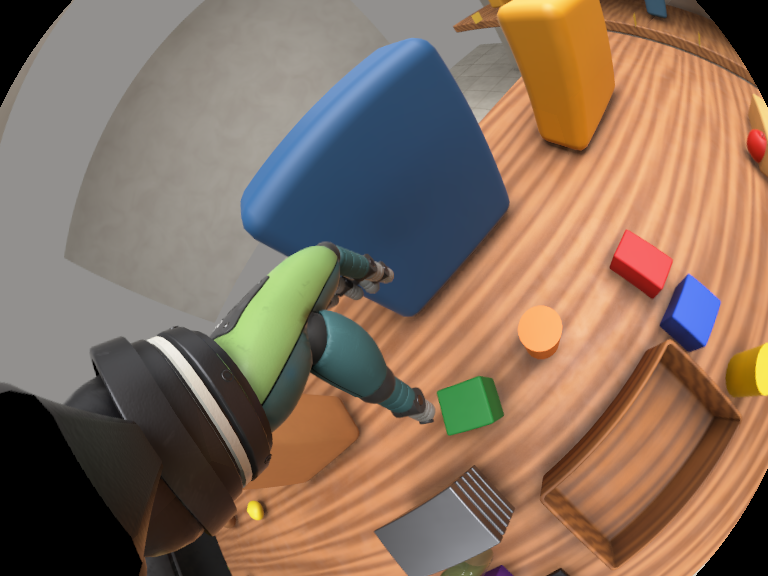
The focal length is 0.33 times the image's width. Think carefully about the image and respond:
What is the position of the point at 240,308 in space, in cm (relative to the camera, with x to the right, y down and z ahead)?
(-5.5, 0.8, 8.7)

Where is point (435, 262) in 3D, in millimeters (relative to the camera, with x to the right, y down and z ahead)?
(87, -43, 424)

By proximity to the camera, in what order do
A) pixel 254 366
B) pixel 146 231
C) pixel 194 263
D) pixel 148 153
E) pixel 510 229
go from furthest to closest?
pixel 194 263
pixel 146 231
pixel 148 153
pixel 510 229
pixel 254 366

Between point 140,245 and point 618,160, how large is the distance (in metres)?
4.436

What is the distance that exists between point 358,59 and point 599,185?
3.963 metres

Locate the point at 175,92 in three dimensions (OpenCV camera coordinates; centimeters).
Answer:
(-253.4, -237.6, 169.1)

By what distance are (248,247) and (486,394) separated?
12.857 ft

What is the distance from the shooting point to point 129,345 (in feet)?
0.132

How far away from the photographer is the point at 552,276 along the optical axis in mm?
375

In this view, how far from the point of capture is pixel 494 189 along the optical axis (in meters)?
0.391

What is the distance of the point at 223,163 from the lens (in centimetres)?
261.7

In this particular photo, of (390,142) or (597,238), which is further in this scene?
(597,238)

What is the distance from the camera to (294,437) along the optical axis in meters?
0.353

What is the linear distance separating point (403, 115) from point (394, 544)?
0.567m

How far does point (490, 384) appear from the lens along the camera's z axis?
0.344 m

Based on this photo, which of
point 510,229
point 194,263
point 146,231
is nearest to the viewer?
point 510,229

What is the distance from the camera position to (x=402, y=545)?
0.230 meters

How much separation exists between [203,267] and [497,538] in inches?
164.65

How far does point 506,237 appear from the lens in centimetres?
45.3

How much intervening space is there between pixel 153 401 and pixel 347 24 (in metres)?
4.377

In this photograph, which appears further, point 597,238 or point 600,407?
point 597,238

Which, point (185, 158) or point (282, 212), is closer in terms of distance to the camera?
point (282, 212)

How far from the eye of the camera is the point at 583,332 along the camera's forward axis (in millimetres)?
313
